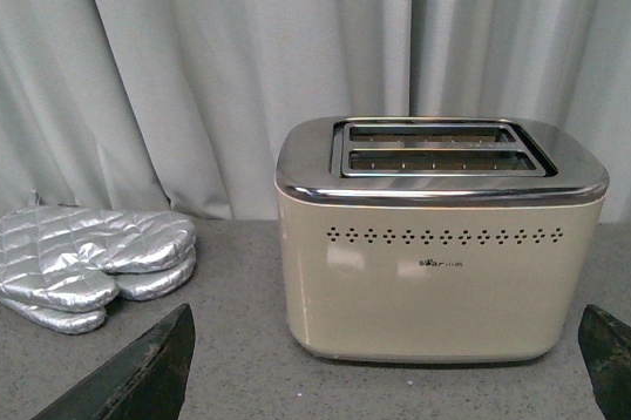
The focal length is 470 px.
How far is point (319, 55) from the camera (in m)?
0.503
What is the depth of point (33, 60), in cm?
51.5
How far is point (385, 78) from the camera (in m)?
0.535
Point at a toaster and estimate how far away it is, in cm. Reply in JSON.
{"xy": [436, 235], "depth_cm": 33.0}
